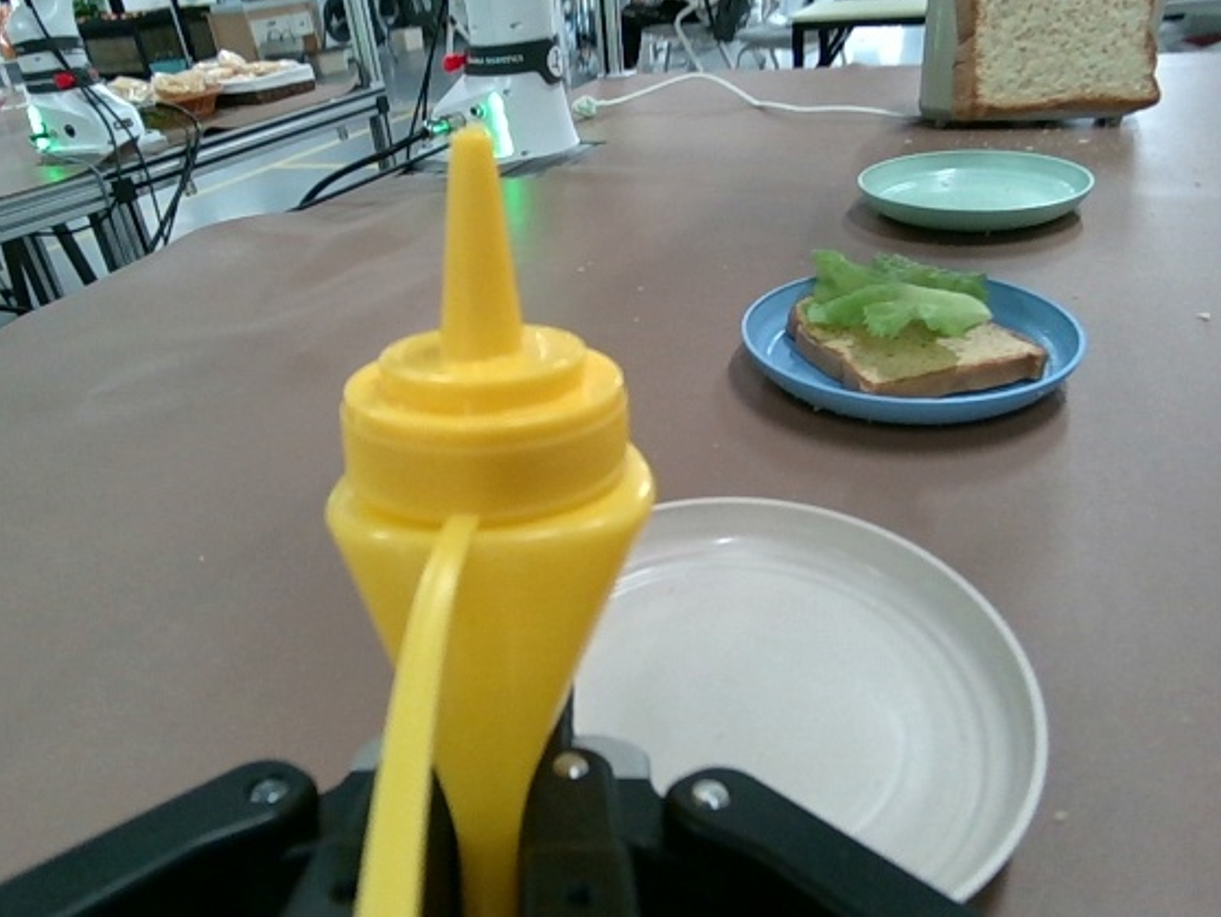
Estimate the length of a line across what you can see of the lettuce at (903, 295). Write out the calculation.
Real span ≈ 10.3 cm
Edge pixels: (813, 292), (984, 299)
Span in the image = √((984 − 813)² + (299 − 292)²) = 171 px
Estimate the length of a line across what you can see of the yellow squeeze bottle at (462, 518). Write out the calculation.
Real span ≈ 3.7 cm
Edge pixels: (341, 479), (617, 570)
Span in the image = √((617 − 341)² + (570 − 479)²) = 291 px
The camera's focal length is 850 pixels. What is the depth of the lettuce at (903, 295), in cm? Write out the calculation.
Distance = focal length × real span / span in the image = 850 × 10.3 / 171 = 51.2 cm
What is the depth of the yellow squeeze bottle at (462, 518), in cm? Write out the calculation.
Distance = focal length × real span / span in the image = 850 × 3.7 / 291 = 10.8 cm
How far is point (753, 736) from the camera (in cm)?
29.7
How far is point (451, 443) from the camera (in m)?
0.099
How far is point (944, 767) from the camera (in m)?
0.276
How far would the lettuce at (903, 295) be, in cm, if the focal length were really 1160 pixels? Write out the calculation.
Distance = focal length × real span / span in the image = 1160 × 10.3 / 171 = 69.9 cm
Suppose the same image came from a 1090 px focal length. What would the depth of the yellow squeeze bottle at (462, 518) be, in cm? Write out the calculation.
Distance = focal length × real span / span in the image = 1090 × 3.7 / 291 = 13.9 cm
